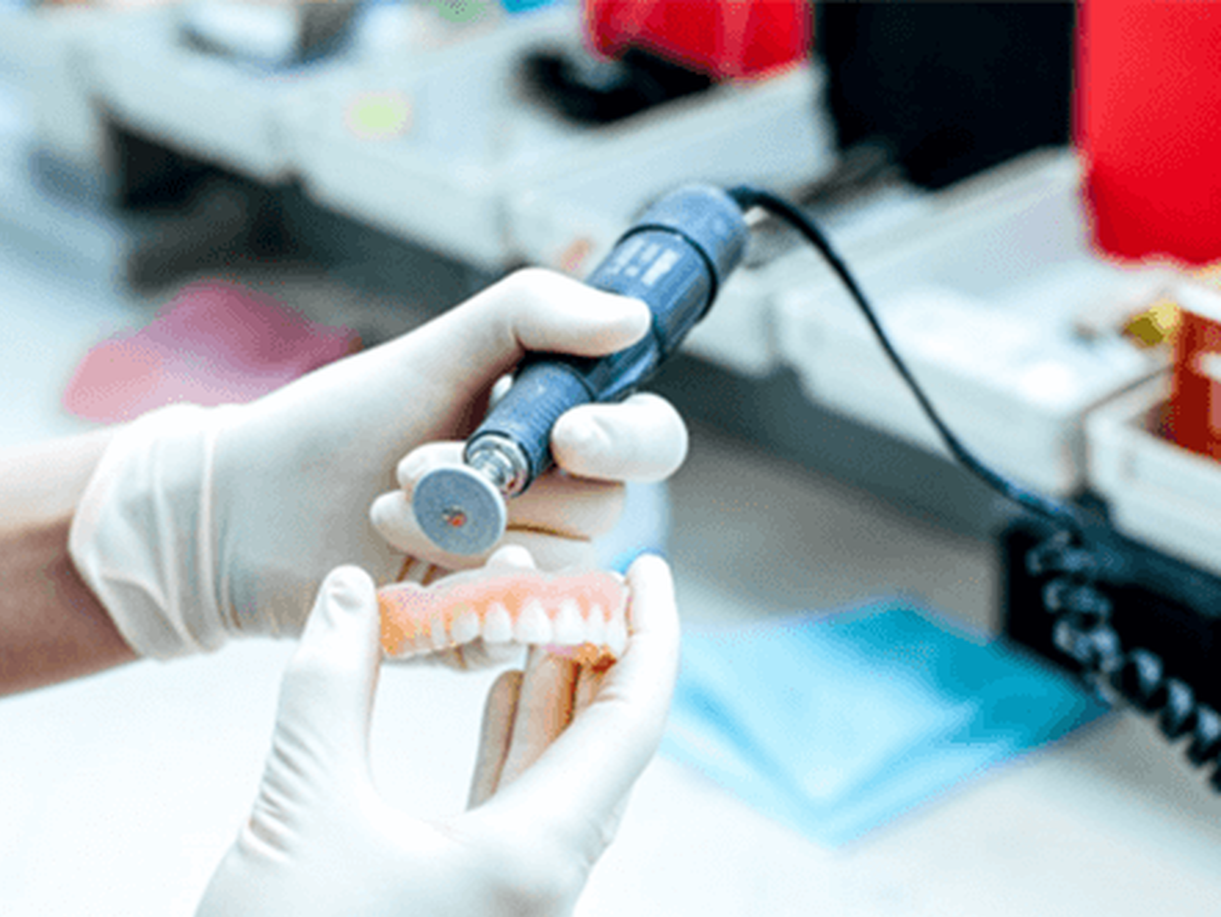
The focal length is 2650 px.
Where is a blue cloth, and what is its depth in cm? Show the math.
Location: (860, 713)
Edge pixels: (672, 725), (1098, 702)
Apparent size = √((1098 - 672)² + (725 - 702)²) = 427 px
Real size ≈ 16.0 cm
Depth = focal length × real size / apparent size = 2650 × 16.0 / 427 = 99.3 cm
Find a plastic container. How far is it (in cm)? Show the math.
Location: (979, 324)
Edge pixels: (785, 354), (1147, 285)
Apparent size = √((1147 - 785)² + (354 - 285)²) = 369 px
Real size ≈ 13.8 cm
Depth = focal length × real size / apparent size = 2650 × 13.8 / 369 = 99.1 cm
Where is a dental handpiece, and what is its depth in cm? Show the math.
Location: (567, 382)
Edge pixels: (432, 539), (730, 200)
Apparent size = √((730 - 432)² + (539 - 200)²) = 451 px
Real size ≈ 12.8 cm
Depth = focal length × real size / apparent size = 2650 × 12.8 / 451 = 75.2 cm
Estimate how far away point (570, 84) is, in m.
1.258
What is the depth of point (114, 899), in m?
0.933
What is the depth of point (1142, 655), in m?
0.944
